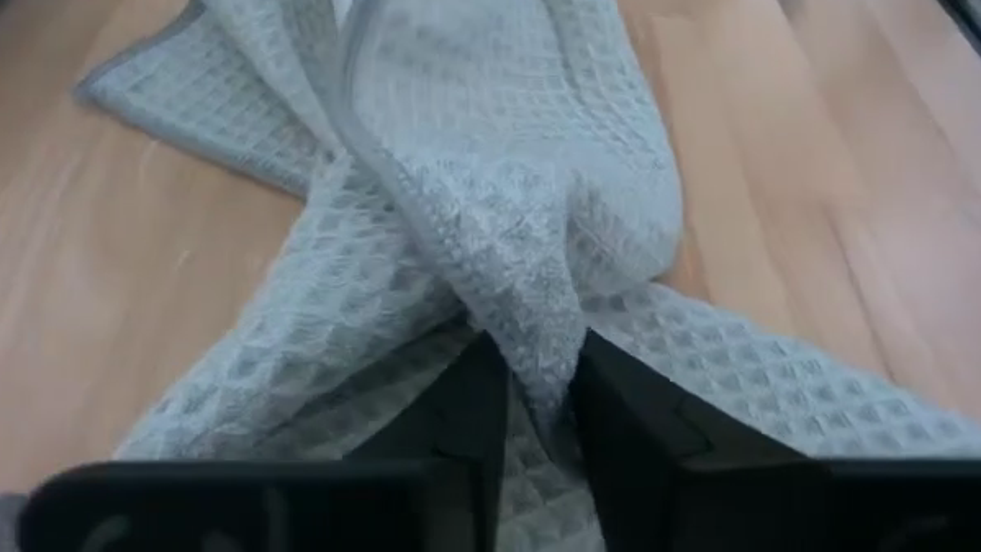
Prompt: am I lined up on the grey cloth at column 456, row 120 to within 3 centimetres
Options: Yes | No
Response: No

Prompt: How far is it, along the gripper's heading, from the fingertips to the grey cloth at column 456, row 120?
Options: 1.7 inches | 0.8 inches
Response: 1.7 inches

